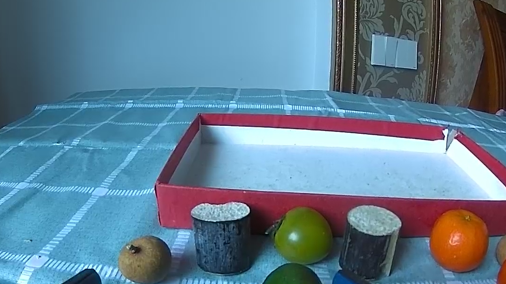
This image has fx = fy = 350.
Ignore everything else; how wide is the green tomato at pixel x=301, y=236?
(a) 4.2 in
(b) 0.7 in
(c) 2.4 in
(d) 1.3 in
(d)
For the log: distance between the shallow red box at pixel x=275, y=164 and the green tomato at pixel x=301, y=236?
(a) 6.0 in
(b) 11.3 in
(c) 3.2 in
(a)
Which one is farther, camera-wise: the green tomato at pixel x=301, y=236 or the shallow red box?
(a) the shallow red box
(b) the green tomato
(a)
